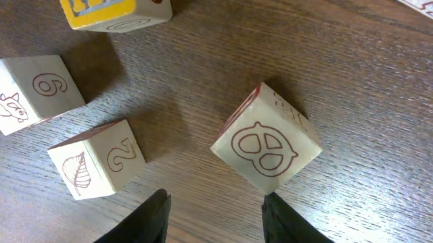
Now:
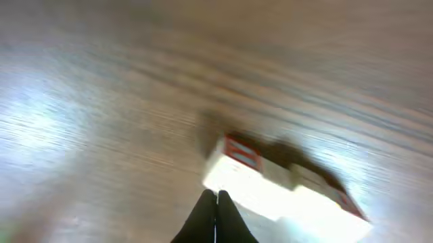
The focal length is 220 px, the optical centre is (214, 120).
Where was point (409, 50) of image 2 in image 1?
out of view
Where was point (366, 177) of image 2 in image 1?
out of view
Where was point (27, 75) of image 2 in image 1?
[24, 205]
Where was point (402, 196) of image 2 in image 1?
out of view
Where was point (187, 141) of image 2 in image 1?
out of view
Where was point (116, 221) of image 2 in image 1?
out of view
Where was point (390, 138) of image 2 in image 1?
out of view
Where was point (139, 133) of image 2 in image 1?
out of view
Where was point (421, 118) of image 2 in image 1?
out of view
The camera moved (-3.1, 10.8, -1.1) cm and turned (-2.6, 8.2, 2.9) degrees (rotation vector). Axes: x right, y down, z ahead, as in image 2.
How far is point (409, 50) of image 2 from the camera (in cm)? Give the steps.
Match in image 1: out of view, so can't triangulate
Depth by eye ≈ 14.2 cm
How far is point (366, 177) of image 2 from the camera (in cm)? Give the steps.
Match in image 1: out of view, so can't triangulate
Depth by eye ≈ 18.1 cm
